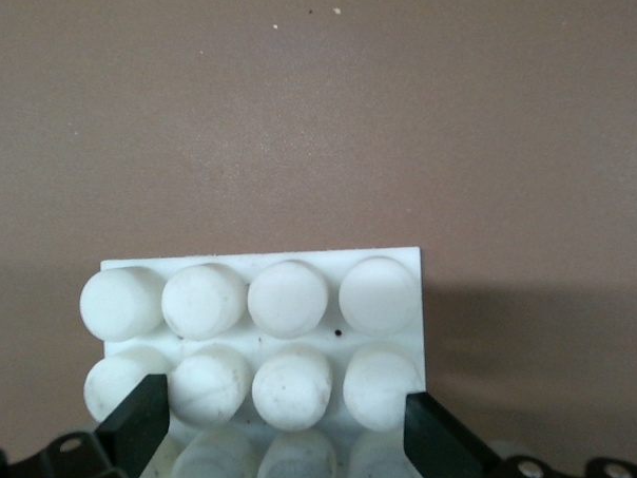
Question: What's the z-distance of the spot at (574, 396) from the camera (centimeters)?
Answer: 14.7cm

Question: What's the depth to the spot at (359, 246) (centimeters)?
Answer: 15.8cm

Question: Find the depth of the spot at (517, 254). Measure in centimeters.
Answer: 15.0cm

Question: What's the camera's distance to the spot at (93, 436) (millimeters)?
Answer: 112mm

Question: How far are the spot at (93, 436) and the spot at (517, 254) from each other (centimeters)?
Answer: 14.9cm

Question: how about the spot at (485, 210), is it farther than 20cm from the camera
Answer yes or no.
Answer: no

